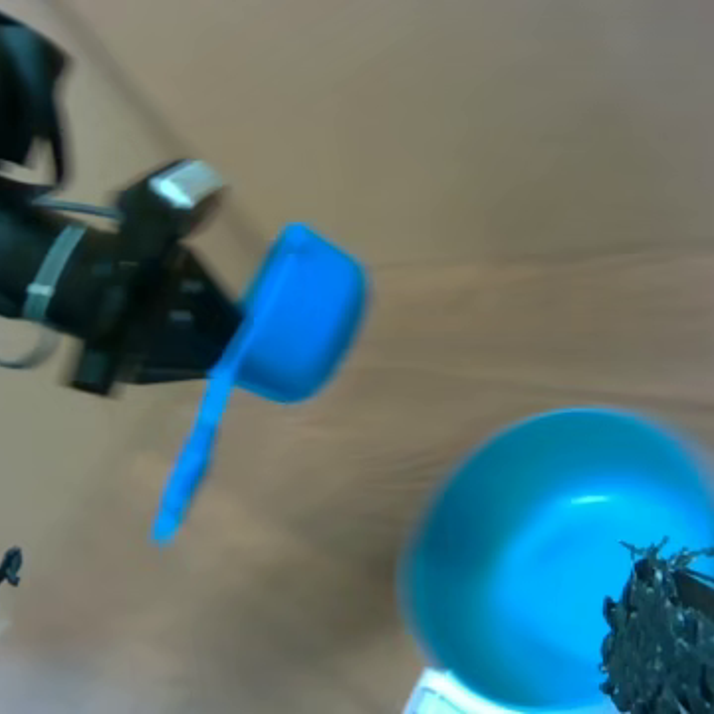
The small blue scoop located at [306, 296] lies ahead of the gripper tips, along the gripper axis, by 20.5 cm.
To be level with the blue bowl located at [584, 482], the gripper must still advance 24.9 cm.
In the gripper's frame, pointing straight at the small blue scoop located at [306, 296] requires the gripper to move down.
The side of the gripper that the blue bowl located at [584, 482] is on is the right.
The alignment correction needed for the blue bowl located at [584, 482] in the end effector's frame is 16.3 cm right and 16.1 cm down.
